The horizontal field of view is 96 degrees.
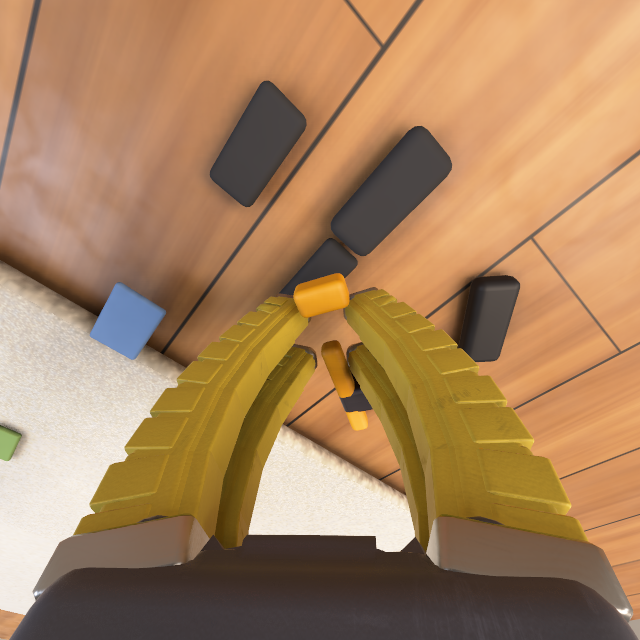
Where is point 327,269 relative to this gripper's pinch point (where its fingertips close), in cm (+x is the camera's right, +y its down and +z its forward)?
(-0.1, -3.6, 1.5)

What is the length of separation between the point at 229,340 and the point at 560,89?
179 millimetres

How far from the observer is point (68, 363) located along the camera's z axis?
198mm

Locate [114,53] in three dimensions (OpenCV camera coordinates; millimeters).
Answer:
(-91, -118, 126)

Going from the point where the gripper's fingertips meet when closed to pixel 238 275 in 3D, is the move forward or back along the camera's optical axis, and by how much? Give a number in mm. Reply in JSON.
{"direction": "forward", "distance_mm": 33}

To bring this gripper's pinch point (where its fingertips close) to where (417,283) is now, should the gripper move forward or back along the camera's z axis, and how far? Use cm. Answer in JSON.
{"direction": "forward", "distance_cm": 3.0}

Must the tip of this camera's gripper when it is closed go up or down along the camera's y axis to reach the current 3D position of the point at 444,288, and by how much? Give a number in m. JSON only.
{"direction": "up", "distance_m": 0.027}

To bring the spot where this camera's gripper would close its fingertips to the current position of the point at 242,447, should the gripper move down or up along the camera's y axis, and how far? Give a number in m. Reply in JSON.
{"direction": "down", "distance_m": 0.039}

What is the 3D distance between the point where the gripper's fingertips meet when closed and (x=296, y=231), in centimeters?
6.3

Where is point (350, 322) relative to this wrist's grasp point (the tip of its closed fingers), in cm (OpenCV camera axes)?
(0.9, -0.6, -1.5)

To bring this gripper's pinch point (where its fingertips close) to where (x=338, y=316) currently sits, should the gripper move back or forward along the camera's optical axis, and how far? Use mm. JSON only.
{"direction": "forward", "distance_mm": 45}

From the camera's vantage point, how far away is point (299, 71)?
126mm

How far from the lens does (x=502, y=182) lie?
0.15 metres

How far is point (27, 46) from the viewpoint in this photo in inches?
4.96

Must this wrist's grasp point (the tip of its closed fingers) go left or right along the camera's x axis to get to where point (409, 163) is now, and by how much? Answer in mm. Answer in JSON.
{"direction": "right", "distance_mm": 35}

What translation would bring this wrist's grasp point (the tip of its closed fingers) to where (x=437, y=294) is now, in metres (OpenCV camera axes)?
(0.070, -0.023, 0.033)

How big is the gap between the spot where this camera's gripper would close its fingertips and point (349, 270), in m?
0.04

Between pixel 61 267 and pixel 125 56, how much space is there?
0.13 meters

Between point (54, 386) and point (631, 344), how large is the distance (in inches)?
16.14

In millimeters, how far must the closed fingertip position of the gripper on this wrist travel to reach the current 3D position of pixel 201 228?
97
